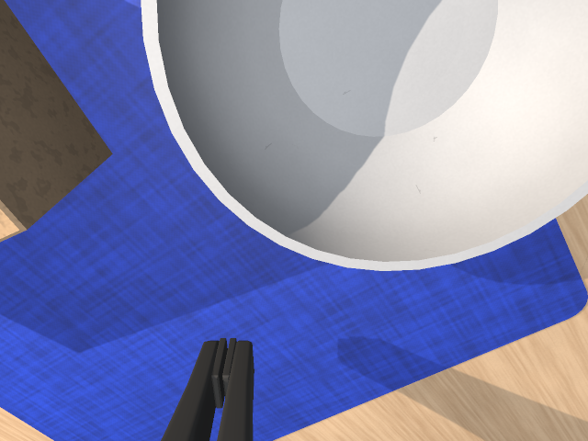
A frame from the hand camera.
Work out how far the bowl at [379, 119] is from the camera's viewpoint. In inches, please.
Approx. 4.8 in.
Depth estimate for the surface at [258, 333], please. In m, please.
Approx. 0.172 m.
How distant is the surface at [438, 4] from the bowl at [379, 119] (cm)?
Approx. 3.3 cm.
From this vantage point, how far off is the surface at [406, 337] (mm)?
Approx. 172 mm.
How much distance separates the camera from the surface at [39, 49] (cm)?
Approx. 11.7 cm.
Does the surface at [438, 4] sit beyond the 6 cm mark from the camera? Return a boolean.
True
